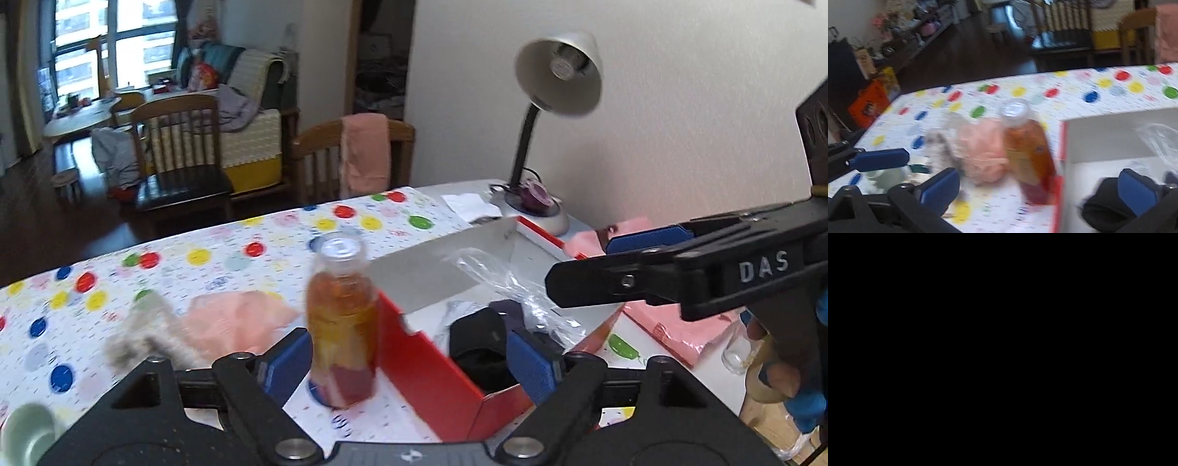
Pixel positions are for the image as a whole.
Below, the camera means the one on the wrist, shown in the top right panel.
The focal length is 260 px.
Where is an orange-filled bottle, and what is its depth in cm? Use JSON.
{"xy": [1027, 148], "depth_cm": 34.2}
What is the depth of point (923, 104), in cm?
78.2
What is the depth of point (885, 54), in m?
2.739
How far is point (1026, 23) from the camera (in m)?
2.584
